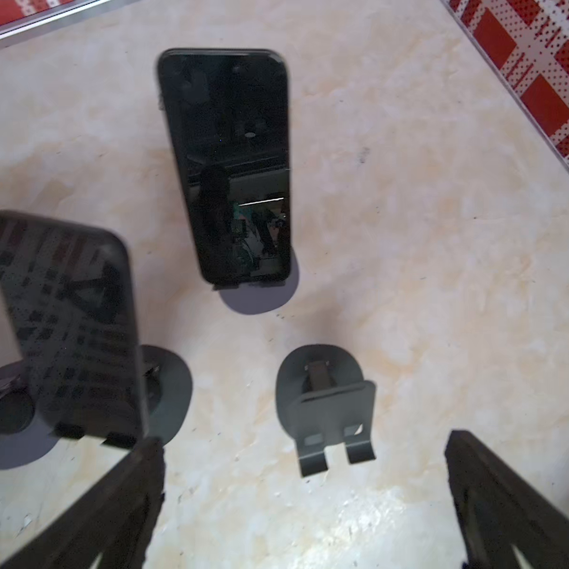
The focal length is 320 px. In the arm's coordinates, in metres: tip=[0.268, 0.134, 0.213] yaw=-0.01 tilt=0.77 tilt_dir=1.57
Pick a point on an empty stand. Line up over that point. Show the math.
Empty stand: pixel (326, 409)
Going straight down, the gripper lands at: (306, 418)
Gap right in the image ~ 0.014 m
Gap up in the image ~ 0.005 m
Image right, in the arm's axes = (cos(yaw), sin(yaw)) = (cos(-0.01), sin(-0.01)) = (1.000, -0.010)
Image up, in the arm's axes = (-sin(yaw), cos(yaw)) = (0.010, 1.000)
Move = gap right * image right + gap up * image up = 0.014 * (1.000, -0.010) + 0.005 * (0.010, 1.000) = (0.014, 0.005) m
New position = tip + move = (0.268, 0.134) + (0.014, 0.005) = (0.282, 0.139) m
Distance to move = sqrt(0.014**2 + 0.005**2) = 0.015 m
Lined up before the move (within 0.02 m)? 0.015 < 0.02, so yes
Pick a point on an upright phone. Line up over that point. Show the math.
Upright phone: pixel (228, 167)
Going straight down, the gripper lands at: (306, 418)
Gap right in the image ~ -0.048 m
Gap up in the image ~ 0.143 m
Image right, in the arm's axes = (cos(yaw), sin(yaw)) = (cos(-0.01), sin(-0.01)) = (1.000, -0.010)
Image up, in the arm's axes = (-sin(yaw), cos(yaw)) = (0.010, 1.000)
Move = gap right * image right + gap up * image up = -0.048 * (1.000, -0.010) + 0.143 * (0.010, 1.000) = (-0.047, 0.143) m
New position = tip + move = (0.268, 0.134) + (-0.047, 0.143) = (0.221, 0.277) m
Distance to move = sqrt((-0.047)**2 + 0.143**2) = 0.151 m
Lined up before the move (within 0.02 m)? 0.151 >= 0.02, so no
